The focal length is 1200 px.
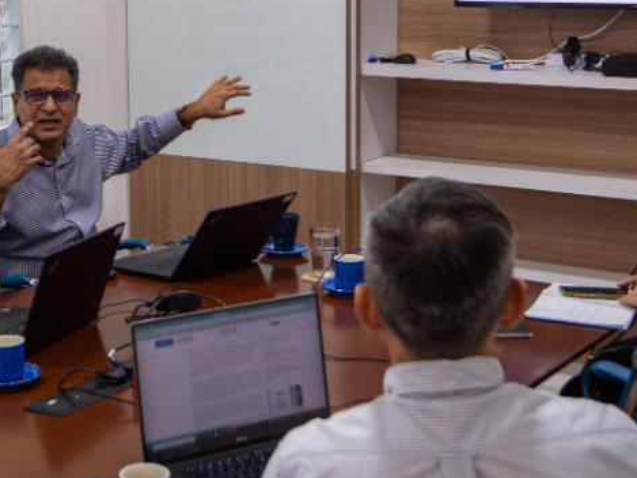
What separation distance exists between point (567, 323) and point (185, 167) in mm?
2675

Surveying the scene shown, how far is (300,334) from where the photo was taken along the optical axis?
2147mm

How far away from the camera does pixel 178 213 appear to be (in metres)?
5.39

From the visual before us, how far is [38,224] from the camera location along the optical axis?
11.8 ft

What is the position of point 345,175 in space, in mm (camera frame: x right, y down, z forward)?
(109, -256, 4883)

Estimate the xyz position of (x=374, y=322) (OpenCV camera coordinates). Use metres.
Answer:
(0.07, 0.11, 1.56)

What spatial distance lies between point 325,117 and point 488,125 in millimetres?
702

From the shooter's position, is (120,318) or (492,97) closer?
(120,318)

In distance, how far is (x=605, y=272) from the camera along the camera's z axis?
4.91m

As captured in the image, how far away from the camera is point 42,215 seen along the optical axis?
11.9 ft

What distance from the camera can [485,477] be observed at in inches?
55.9

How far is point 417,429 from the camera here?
1.43 metres

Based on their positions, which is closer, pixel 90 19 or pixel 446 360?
pixel 446 360

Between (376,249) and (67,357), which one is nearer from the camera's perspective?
(376,249)

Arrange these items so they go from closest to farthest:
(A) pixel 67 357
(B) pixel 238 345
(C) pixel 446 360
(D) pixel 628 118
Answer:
1. (C) pixel 446 360
2. (B) pixel 238 345
3. (A) pixel 67 357
4. (D) pixel 628 118

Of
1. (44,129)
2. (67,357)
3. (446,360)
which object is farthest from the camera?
(44,129)

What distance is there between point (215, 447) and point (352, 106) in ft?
9.64

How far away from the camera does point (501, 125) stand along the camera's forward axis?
5.03 m

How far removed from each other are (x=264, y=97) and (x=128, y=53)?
73cm

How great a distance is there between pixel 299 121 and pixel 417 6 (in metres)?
0.71

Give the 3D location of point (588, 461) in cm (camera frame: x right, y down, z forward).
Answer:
(32, 26, 145)

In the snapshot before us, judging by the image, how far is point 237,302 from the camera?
302cm

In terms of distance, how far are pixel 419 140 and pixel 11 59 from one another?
1760mm
